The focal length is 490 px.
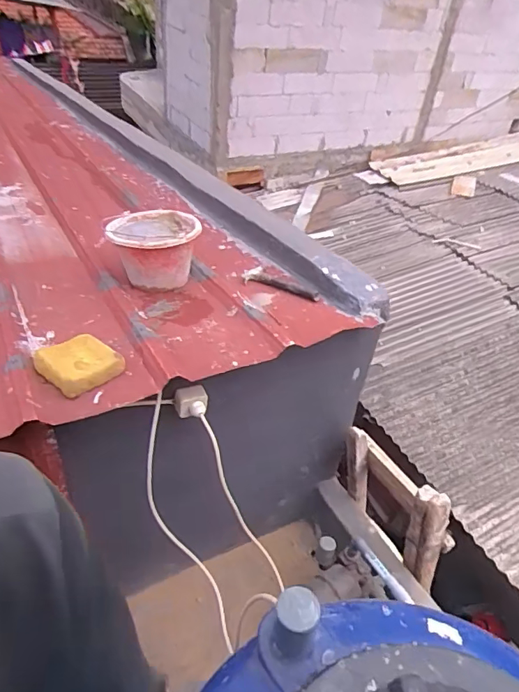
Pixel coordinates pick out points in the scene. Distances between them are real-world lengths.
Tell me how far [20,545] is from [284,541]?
1.560 metres

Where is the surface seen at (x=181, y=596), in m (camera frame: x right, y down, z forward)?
(-0.230, 0.741, 1.451)

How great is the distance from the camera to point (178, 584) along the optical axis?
1.471m

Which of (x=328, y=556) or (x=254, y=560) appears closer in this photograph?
(x=328, y=556)

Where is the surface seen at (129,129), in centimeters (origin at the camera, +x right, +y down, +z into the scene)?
(-67.9, -113.1, 256.4)

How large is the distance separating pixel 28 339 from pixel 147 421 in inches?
12.56

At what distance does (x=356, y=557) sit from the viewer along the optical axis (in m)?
1.329

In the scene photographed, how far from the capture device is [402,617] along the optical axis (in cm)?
71.3

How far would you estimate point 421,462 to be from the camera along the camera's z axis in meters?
2.598

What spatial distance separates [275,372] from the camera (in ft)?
4.075

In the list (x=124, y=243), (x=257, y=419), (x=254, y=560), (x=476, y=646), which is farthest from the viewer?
(x=254, y=560)

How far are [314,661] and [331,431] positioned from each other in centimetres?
79.9

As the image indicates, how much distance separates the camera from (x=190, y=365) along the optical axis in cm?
101.0

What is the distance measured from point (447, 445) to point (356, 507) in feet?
4.358

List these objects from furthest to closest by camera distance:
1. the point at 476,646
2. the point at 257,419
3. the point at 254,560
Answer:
1. the point at 254,560
2. the point at 257,419
3. the point at 476,646

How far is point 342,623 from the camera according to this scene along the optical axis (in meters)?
0.700

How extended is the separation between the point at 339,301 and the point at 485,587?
176.3cm

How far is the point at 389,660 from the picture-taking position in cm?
59.6

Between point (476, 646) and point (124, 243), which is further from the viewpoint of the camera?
point (124, 243)

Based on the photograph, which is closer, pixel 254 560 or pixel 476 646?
pixel 476 646

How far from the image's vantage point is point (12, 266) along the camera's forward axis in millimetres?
1351

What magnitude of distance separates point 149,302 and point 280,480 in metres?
0.670

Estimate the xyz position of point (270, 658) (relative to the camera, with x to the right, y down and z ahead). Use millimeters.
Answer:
(14, 414, 651)
